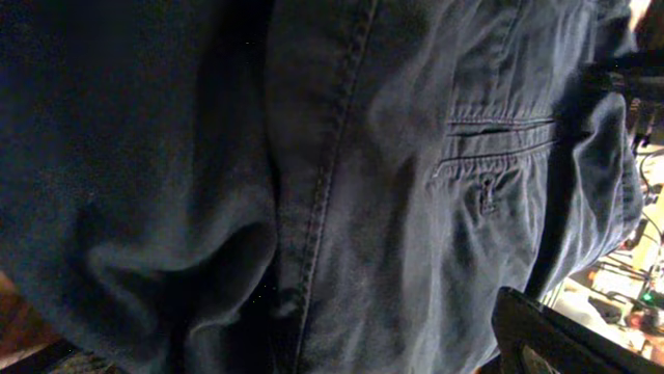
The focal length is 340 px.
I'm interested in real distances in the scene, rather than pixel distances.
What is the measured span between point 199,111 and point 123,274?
0.127 feet

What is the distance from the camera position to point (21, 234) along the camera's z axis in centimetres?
6.3

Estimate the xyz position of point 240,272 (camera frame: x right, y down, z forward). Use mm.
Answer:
(-23, 21, 82)

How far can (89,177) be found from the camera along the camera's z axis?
66mm

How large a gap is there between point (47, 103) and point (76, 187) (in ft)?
0.053

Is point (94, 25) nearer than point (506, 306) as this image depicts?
Yes

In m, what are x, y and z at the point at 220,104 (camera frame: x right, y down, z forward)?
(-0.026, -0.019, 0.076)

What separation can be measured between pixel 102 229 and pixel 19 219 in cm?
1.3

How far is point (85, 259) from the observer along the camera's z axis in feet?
0.221

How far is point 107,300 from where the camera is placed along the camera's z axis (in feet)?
0.231

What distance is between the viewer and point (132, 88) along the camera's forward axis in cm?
6.5

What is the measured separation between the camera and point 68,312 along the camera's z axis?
67 millimetres

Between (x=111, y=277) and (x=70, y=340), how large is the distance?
1.3 centimetres

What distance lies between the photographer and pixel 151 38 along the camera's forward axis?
65 millimetres

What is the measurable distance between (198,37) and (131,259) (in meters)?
0.048

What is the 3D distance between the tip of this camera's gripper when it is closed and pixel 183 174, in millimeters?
53

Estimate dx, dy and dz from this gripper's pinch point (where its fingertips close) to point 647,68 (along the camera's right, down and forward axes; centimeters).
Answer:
(15.2, -9.1, 6.5)

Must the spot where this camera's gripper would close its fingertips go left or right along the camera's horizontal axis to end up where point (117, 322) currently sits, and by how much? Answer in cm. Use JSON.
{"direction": "left", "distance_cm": 4.6}

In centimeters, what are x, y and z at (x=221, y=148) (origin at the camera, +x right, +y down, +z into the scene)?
(-2.5, -0.9, 7.7)

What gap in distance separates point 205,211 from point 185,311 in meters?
0.026

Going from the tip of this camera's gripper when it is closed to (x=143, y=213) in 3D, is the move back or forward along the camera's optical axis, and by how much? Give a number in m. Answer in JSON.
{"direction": "back", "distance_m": 0.026}

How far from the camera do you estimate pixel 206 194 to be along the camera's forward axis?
2.96 inches

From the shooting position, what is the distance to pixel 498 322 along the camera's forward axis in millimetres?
93
